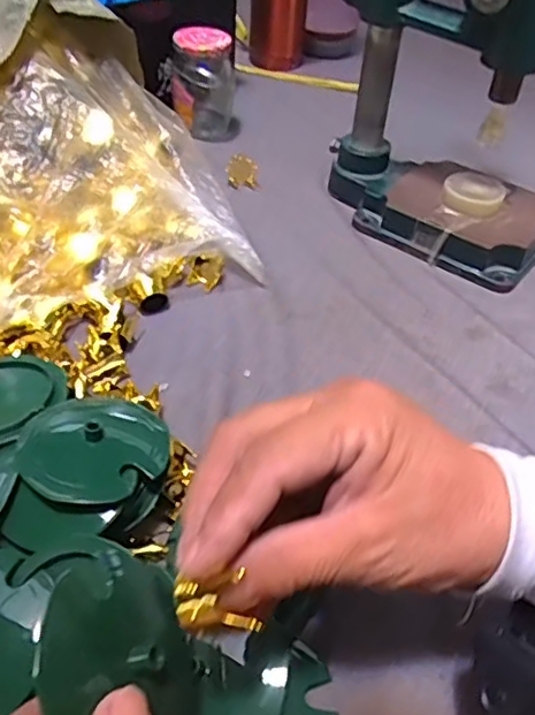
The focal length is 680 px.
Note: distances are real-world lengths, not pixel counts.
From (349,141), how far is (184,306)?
0.793ft

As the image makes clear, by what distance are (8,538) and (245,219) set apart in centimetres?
34.7

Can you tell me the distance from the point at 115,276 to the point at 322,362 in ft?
0.515

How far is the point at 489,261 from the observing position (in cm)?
56.0

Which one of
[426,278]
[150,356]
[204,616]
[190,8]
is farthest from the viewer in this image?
[190,8]

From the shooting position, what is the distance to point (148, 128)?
58.9 centimetres

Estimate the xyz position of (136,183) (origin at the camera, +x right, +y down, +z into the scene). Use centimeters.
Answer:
(-10.2, -13.5, 53.2)

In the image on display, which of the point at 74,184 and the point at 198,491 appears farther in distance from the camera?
the point at 74,184

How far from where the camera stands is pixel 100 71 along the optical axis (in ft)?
1.955

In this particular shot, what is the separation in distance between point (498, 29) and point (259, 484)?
42.7 cm

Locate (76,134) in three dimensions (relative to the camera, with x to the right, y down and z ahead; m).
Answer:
(-0.151, -0.177, 0.542)

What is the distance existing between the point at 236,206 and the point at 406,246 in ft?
0.497

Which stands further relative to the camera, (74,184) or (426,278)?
(426,278)

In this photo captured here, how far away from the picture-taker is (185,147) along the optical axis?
1.923ft

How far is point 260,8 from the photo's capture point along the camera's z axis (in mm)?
857

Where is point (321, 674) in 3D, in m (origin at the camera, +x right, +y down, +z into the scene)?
(0.025, 0.147, 0.309)

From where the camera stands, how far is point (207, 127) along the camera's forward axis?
733mm

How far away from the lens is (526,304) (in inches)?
21.46

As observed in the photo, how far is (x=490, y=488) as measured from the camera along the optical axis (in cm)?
23.4

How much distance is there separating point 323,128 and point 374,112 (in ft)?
0.522

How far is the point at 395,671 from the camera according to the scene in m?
0.314

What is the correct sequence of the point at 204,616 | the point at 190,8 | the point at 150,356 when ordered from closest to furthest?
the point at 204,616 < the point at 150,356 < the point at 190,8

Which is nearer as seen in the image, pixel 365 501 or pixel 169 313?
pixel 365 501
